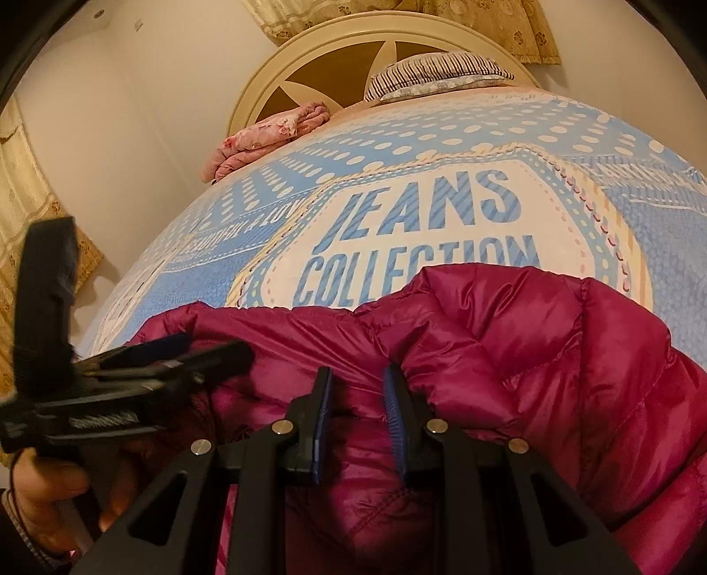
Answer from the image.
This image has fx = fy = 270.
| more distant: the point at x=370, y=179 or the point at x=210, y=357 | point at x=370, y=179 |
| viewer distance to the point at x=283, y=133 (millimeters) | 847 |
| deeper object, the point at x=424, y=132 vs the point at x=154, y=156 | point at x=154, y=156 |
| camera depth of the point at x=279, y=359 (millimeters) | 136 |
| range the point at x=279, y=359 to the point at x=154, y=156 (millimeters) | 2202 |
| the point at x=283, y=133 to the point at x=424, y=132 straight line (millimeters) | 703 |
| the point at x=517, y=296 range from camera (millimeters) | 97 |
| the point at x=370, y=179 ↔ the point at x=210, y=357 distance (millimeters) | 268 |
